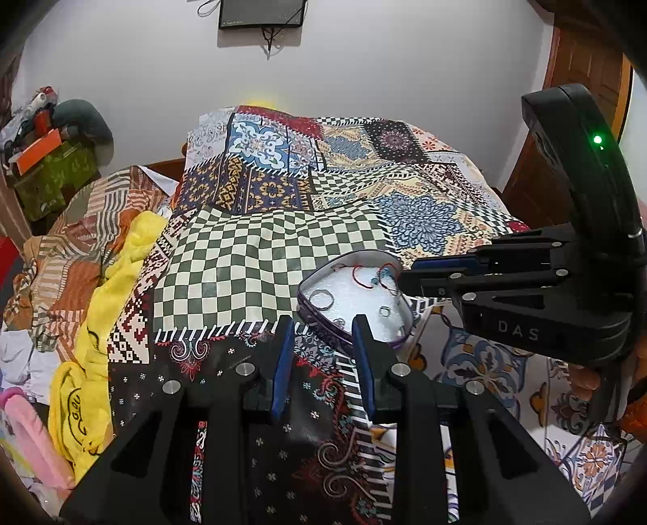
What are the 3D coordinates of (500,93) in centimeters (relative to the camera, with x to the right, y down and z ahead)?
(126.7, -120.8, 114.3)

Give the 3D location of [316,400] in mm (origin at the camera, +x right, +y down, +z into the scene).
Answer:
(-6, 102, 162)

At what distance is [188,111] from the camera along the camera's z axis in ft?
3.235

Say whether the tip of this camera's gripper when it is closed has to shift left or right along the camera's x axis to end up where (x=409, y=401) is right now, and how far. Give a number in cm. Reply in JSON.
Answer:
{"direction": "right", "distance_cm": 2.6}

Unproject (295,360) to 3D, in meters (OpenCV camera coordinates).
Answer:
(-0.024, 0.082, 0.192)

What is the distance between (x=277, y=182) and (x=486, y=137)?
1.844 meters

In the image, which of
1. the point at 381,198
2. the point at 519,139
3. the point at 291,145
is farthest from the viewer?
the point at 519,139

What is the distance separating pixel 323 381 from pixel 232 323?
9.1 cm

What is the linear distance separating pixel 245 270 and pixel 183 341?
90 millimetres

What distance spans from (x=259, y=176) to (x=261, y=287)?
252 millimetres

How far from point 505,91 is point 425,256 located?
1928mm

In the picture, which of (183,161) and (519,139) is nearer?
(183,161)

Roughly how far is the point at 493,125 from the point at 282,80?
1.542 meters

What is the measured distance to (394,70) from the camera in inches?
41.17

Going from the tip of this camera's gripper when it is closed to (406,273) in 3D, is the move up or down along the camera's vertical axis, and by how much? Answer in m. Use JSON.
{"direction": "up", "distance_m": 0.026}

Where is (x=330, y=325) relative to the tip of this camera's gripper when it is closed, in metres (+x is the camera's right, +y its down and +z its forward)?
(0.005, 0.015, 0.056)

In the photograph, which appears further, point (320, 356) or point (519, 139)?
point (519, 139)

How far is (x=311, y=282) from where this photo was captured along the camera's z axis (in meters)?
0.217

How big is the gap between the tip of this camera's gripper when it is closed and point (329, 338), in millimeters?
71

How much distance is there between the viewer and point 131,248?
0.982 ft

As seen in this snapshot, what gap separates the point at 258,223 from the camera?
0.288m

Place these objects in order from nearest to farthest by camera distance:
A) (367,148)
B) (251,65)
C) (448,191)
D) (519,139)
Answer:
(448,191)
(367,148)
(251,65)
(519,139)

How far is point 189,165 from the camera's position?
1.362ft

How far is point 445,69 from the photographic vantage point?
103.7 centimetres

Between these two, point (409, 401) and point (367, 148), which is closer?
point (409, 401)

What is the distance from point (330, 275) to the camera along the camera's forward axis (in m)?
0.230

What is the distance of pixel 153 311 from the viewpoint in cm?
19.9
